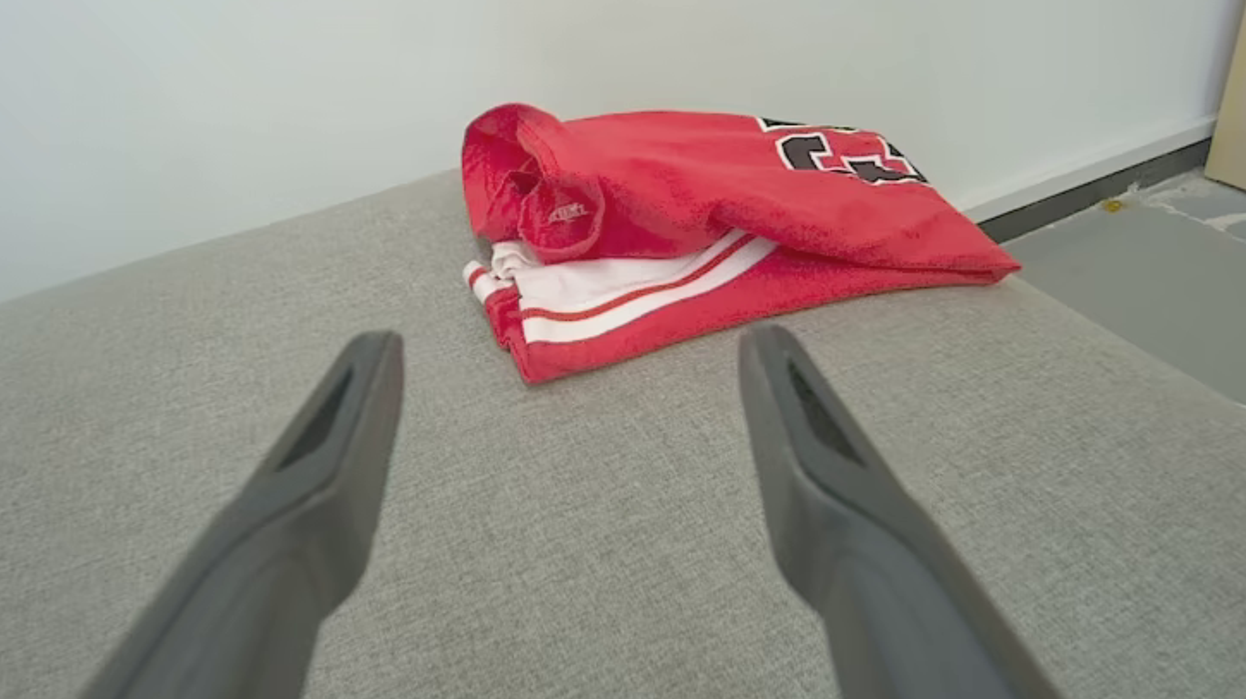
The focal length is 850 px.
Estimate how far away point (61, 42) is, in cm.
55.0
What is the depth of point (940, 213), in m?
0.357
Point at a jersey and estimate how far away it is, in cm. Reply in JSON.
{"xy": [705, 222], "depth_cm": 31.2}
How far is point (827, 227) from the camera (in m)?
0.326
